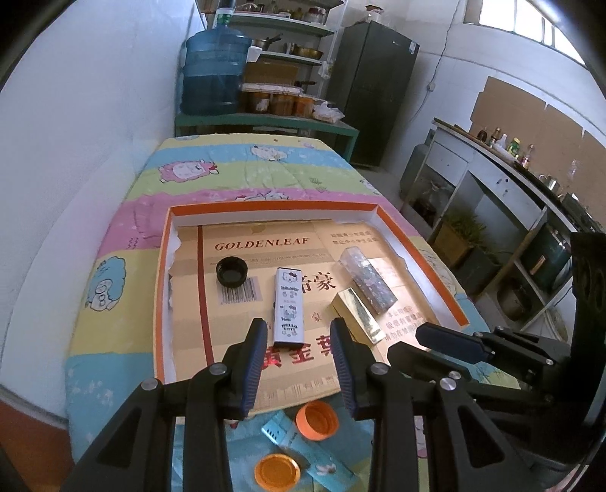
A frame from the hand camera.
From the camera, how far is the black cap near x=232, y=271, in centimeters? 21.8cm.
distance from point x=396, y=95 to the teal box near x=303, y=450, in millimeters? 2416mm.
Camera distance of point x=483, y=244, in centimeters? 105.9cm.
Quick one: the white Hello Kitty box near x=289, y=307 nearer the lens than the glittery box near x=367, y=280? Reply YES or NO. YES.
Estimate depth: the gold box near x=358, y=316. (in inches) 8.0in.
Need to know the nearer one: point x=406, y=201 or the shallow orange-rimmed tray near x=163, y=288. The shallow orange-rimmed tray near x=163, y=288.
